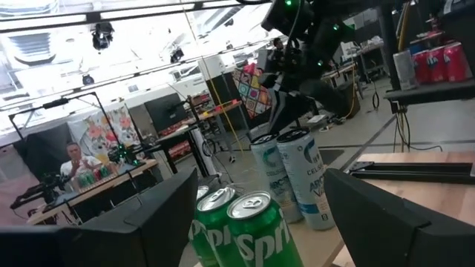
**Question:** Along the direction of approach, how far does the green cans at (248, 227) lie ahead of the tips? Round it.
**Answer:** About 11 cm.

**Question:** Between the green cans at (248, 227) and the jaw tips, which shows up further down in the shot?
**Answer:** The green cans at (248, 227).

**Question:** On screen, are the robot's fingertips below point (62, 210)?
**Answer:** No.

